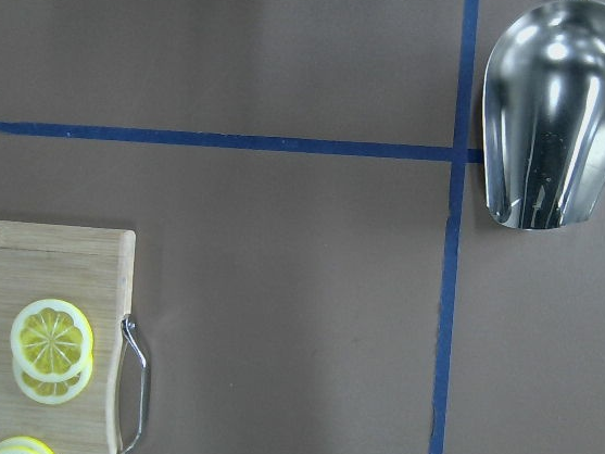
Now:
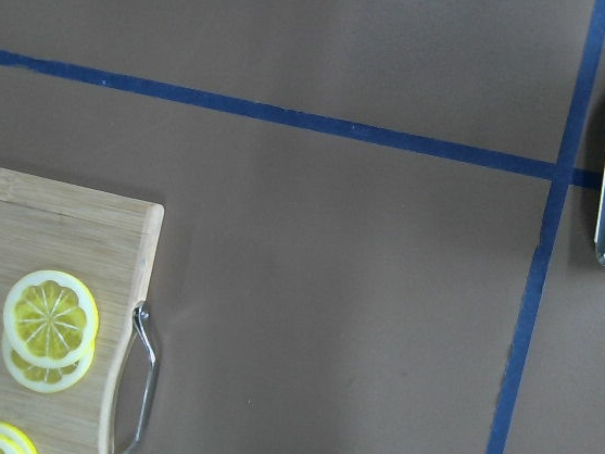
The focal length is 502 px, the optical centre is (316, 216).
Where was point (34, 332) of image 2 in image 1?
[39, 354]
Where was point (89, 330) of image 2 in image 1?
[86, 345]
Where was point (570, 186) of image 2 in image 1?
[467, 164]
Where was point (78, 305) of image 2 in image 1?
[74, 325]
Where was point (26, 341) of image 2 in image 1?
[33, 362]
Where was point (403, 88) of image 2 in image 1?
[319, 103]
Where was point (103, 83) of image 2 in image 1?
[68, 134]
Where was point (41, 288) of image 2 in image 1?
[40, 315]
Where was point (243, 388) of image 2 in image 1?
[224, 374]
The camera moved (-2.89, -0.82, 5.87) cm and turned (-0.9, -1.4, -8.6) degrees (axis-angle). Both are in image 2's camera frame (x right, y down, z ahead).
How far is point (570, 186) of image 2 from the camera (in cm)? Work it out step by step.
Same point in image 1: (467, 164)
Lens distortion: small
Without the rotation = (467, 164) rotated by (0.9, 1.4, 8.6) degrees = (487, 180)
Parallax in x = 487 - 570 = -83 px
Pixels from centre = 487 - 316 = 171 px
Depth = (focal length · move right - pixels from centre · move ahead) / parallax = (502 · (-2.89) - 171 · 5.87) / (-83) = (-1450.78 - 1003.77) / (-83) = -2454.55 / (-83) = 29.6 cm
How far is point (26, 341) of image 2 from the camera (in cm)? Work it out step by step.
Same point in image 1: (33, 362)
Lens distortion: small
Without the rotation = (33, 362) rotated by (0.9, 1.4, 8.6) degrees = (32, 309)
Parallax in y = 309 - 341 = -32 px
Pixels from centre = 309 - 216 = 93 px
Depth = (focal length · move down - pixels from centre · move ahead) / parallax = (502 · (-0.82) - 93 · 5.87) / (-32) = (-411.64 - 545.91) / (-32) = -957.55 / (-32) = 29.9 cm
